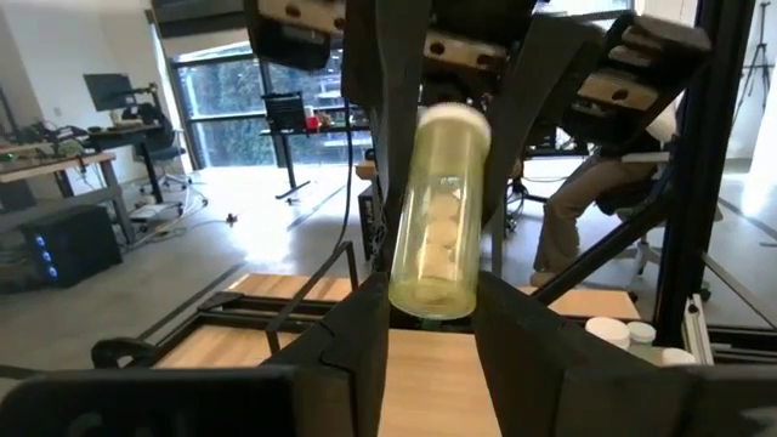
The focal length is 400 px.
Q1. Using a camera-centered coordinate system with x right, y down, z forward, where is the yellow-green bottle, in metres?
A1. (0.011, 0.012, 0.100)

